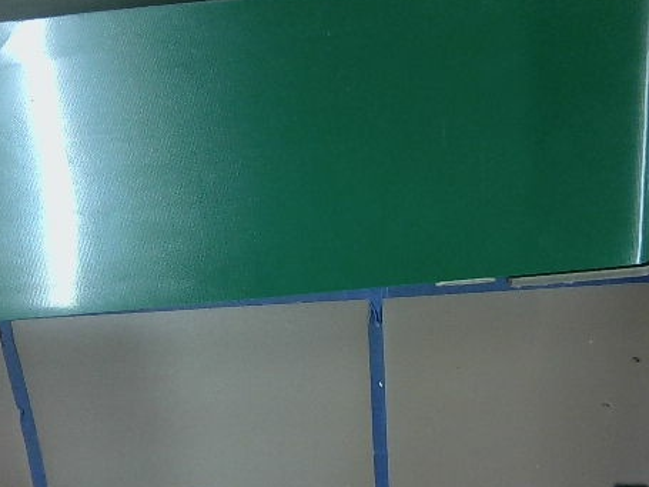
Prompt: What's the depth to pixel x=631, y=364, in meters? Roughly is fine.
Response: 0.44 m

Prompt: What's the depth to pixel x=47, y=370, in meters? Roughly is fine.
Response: 0.46 m

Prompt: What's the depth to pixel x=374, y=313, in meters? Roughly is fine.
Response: 0.44 m

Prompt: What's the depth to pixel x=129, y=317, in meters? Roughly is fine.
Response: 0.44 m

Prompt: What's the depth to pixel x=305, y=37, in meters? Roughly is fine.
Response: 0.32 m

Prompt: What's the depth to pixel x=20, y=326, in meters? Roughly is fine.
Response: 0.45 m

